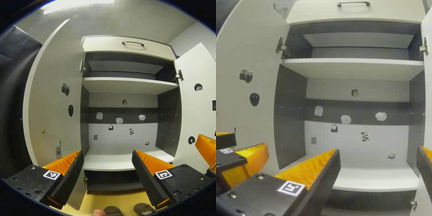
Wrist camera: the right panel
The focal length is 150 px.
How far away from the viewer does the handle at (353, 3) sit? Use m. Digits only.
0.39
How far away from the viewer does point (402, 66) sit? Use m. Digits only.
0.39
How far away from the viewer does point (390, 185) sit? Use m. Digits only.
0.39
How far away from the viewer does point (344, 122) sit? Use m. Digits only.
0.69
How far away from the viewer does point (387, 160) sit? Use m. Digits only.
0.63
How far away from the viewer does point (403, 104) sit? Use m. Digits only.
0.60
